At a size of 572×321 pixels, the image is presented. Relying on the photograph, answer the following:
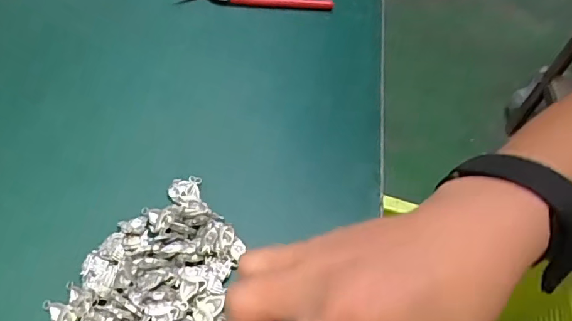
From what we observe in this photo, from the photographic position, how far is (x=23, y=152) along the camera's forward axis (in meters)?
0.302

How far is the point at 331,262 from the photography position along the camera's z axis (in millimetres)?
202

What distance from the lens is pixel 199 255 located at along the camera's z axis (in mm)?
256

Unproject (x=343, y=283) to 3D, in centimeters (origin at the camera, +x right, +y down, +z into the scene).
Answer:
(2.0, 4.7, 19.1)

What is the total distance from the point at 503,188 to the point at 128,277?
0.187 m

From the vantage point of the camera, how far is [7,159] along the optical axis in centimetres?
29.5

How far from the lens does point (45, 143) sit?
1.019 ft

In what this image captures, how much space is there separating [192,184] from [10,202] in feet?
0.378

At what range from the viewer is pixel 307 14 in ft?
1.434

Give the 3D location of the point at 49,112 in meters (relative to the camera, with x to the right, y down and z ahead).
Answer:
(-0.182, -0.036, 0.331)

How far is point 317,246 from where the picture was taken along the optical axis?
212 mm

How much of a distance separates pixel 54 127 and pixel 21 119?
0.092ft

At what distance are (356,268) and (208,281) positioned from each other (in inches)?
3.50

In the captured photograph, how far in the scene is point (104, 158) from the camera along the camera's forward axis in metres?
0.309

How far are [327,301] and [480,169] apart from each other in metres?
0.101

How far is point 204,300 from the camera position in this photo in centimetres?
24.6

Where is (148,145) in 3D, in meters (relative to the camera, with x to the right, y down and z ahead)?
(-0.104, -0.011, 0.336)
